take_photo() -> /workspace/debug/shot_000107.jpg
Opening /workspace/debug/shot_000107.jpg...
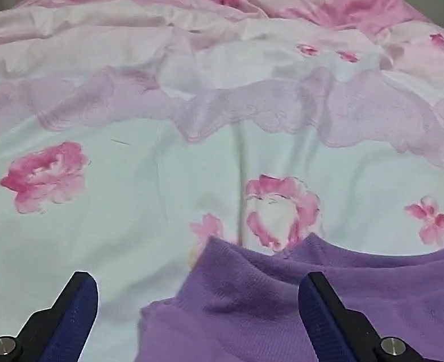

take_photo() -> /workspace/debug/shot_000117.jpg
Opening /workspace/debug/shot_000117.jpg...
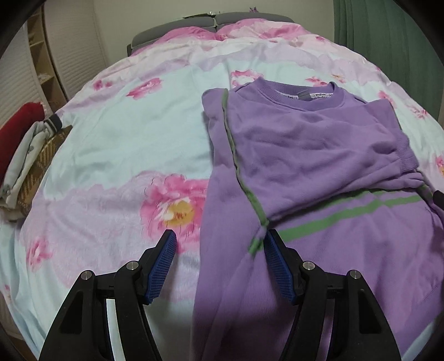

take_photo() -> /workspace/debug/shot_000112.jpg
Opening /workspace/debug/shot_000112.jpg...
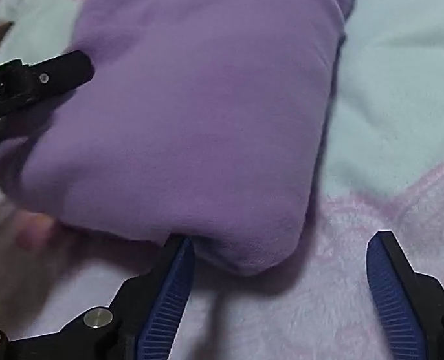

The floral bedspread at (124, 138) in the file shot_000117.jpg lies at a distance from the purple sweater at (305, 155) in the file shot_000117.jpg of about 8.6 in.
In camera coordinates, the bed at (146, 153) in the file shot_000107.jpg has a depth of 10.9 in.
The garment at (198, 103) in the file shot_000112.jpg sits 5.8 in from the camera.
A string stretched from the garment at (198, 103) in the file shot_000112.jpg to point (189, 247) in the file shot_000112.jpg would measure 2.2 in.
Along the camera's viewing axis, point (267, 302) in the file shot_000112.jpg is 5.4 in out.
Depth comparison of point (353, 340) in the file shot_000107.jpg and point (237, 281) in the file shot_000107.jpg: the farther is point (237, 281) in the file shot_000107.jpg.
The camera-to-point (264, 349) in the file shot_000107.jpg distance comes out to 6.6 in.
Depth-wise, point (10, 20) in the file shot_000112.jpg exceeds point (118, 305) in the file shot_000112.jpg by 17.1 in.
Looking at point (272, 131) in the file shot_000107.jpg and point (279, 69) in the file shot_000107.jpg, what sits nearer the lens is point (272, 131) in the file shot_000107.jpg.
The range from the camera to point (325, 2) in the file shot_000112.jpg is 6.9 in.
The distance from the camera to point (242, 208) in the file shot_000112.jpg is 5.0 in.
